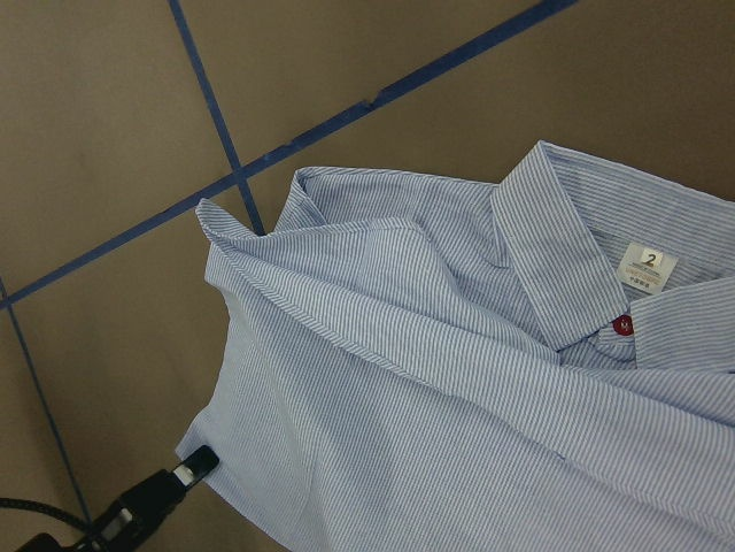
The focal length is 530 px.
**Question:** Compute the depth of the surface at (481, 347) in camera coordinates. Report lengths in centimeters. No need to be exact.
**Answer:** approximately 33 centimeters

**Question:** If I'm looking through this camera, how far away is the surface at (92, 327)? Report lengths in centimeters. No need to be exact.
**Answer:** approximately 54 centimeters

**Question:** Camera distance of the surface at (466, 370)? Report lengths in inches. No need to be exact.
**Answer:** approximately 13 inches

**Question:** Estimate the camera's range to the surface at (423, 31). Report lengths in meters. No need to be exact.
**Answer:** approximately 0.33 meters

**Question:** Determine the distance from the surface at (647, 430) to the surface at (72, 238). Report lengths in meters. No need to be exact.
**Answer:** approximately 0.52 meters

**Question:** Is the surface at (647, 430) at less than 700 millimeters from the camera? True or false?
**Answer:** true

